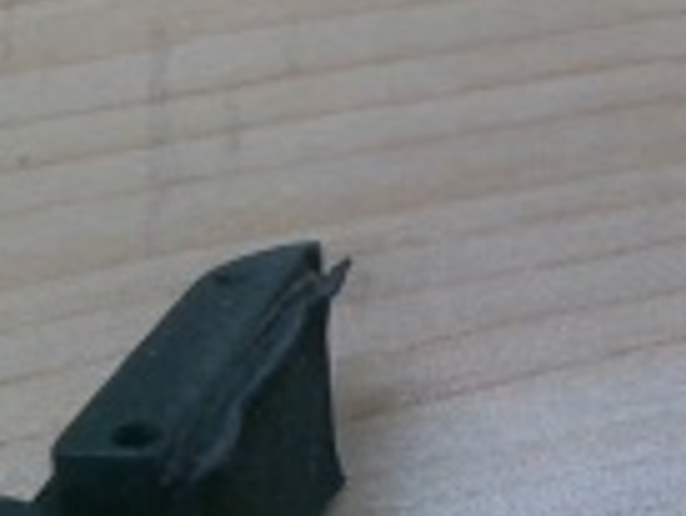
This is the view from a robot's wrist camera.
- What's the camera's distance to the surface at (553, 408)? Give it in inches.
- Roughly 4.4 inches.
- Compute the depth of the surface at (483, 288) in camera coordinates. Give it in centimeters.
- Roughly 12.1 centimeters.
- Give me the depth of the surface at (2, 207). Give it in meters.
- Roughly 0.137 meters.
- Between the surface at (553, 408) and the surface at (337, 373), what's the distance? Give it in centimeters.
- Roughly 2.3 centimeters.
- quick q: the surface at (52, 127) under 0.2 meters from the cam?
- Yep.
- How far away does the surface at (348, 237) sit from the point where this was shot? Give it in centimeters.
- Roughly 12.7 centimeters.
